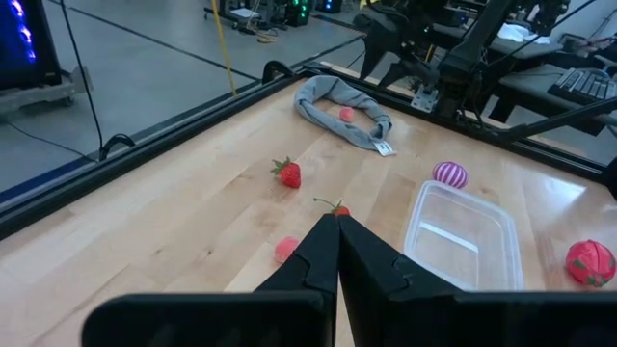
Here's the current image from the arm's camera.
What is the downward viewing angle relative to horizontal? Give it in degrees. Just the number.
36
